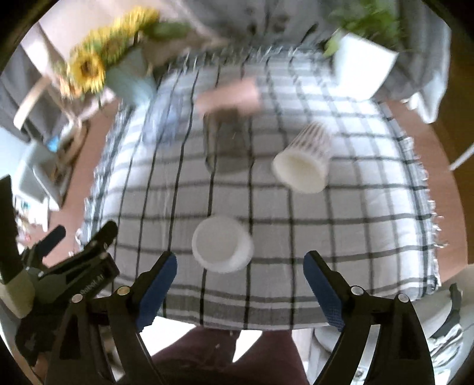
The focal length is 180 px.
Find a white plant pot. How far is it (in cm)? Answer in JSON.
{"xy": [361, 76], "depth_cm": 24.9}
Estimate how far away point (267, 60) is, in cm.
37.8
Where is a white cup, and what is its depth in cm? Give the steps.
Pixel: (222, 246)
Edges: (222, 216), (222, 272)
Size in the image = 272 - 216 = 56 px
Real size ≈ 6.0 cm
Distance = focal length × real size / size in the image = 180 × 6.0 / 56 = 19.3 cm
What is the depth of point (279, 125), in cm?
30.2
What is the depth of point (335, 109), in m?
0.30
